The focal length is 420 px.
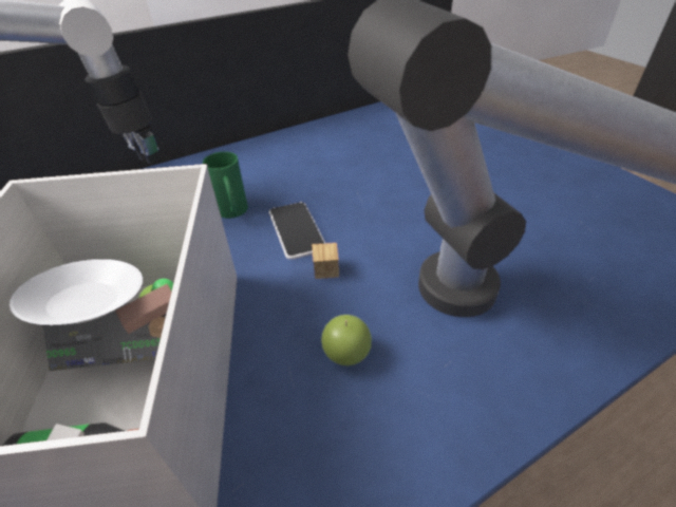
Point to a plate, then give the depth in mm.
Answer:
(76, 292), 544 mm

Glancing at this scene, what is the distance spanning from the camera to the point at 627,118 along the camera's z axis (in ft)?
1.44

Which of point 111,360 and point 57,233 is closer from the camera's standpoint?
point 111,360

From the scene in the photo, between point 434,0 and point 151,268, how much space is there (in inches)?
41.03

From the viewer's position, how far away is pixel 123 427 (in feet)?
1.75

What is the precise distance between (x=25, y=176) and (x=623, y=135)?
3.542 feet

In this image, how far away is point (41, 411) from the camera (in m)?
0.55

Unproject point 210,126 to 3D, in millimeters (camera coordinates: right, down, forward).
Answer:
(-317, -317, 1050)

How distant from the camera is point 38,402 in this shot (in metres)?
0.56

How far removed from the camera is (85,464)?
320mm

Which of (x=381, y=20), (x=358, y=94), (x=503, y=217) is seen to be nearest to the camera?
(x=381, y=20)

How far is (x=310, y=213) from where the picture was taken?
0.84 metres

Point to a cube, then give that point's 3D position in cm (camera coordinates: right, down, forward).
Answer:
(325, 261), at (-2.0, 1.3, 69.3)

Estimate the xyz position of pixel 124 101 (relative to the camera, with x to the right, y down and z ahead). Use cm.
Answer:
(-36.1, -25.6, 71.0)

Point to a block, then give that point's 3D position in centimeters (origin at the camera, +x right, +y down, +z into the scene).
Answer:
[145,308], at (-23.7, 6.8, 51.9)

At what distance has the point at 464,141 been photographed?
44.6cm

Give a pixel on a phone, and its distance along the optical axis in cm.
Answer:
(296, 229), 80.6 cm

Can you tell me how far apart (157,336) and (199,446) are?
6.54 inches

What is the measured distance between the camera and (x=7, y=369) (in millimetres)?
520

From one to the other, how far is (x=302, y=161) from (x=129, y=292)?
0.58 meters

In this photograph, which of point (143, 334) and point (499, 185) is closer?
point (143, 334)
